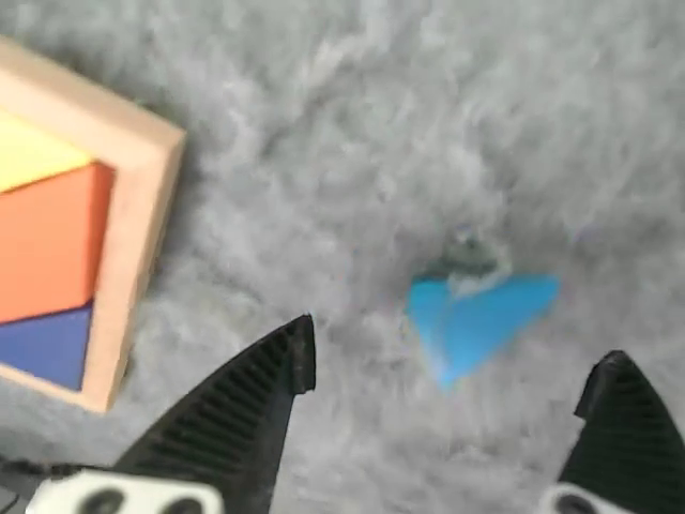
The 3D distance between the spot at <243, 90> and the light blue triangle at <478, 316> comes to three inches.
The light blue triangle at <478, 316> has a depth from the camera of five inches.
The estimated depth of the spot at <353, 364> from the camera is six inches.
